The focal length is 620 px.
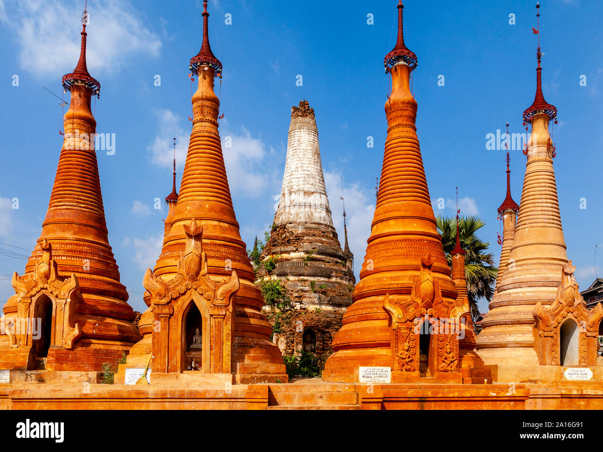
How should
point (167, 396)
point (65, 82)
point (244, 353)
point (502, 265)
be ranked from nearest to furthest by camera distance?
point (167, 396)
point (244, 353)
point (65, 82)
point (502, 265)

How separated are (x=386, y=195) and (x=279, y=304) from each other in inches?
388

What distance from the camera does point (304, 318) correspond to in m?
28.6

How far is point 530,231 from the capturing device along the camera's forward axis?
24525mm

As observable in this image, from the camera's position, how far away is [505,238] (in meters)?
31.7

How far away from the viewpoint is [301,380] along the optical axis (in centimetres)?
2380

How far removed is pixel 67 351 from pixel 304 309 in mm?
12083

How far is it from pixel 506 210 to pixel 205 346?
69.5ft

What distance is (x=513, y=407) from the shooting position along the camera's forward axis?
15420 millimetres

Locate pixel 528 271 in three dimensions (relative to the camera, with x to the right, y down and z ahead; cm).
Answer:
(883, 176, 2404)

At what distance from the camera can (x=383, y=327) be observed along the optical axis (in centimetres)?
1898

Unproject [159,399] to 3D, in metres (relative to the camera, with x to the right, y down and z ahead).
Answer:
(-3.32, 4.04, 14.37)

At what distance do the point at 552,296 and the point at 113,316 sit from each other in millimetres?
15971

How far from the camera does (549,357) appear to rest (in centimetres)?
2005

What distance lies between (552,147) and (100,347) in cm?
1910

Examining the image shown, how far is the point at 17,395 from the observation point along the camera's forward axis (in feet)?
48.7

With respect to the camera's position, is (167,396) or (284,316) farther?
(284,316)

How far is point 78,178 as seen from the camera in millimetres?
23228

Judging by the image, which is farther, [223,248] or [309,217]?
[309,217]

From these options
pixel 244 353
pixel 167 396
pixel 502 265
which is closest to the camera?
pixel 167 396

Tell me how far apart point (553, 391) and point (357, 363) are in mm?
5568

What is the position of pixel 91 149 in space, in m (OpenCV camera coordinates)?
(-8.13, -2.98, 23.95)

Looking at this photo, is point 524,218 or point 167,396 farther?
point 524,218
